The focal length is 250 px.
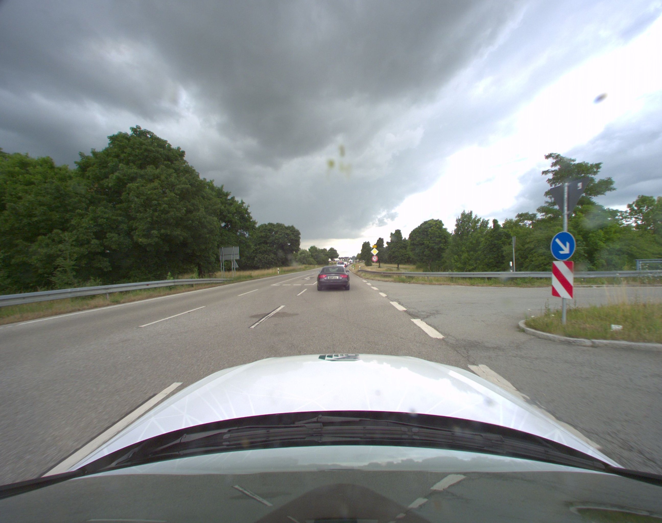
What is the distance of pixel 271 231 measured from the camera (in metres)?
50.6

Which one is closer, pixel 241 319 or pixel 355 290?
pixel 241 319

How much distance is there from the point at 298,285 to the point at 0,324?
1233 centimetres

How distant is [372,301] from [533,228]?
65.7ft

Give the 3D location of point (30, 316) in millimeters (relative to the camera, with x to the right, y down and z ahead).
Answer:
(-9045, 1660, 7339)

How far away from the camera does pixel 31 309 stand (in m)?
7.88

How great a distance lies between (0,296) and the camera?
836cm

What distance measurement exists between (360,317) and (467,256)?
31.0 m

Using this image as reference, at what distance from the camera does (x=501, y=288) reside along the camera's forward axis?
42.8 feet

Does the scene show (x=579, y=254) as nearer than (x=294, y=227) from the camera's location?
Yes

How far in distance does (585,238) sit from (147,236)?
28454 mm

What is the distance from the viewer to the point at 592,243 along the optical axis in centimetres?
1560

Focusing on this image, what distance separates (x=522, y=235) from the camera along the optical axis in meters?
23.0

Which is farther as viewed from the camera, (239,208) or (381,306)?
(239,208)

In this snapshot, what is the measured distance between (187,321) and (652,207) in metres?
44.5

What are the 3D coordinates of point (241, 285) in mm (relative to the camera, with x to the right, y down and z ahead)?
(-6770, 1850, 17917)

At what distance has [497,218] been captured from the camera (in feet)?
91.2

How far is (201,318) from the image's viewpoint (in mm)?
7018

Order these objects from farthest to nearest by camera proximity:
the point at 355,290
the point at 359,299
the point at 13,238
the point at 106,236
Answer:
1. the point at 106,236
2. the point at 13,238
3. the point at 355,290
4. the point at 359,299

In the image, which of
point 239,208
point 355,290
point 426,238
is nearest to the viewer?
point 355,290

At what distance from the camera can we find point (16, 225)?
13807 mm

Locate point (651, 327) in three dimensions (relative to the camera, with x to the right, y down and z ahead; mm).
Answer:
(5701, 1190, 4468)

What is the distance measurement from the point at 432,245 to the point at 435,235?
1.85m
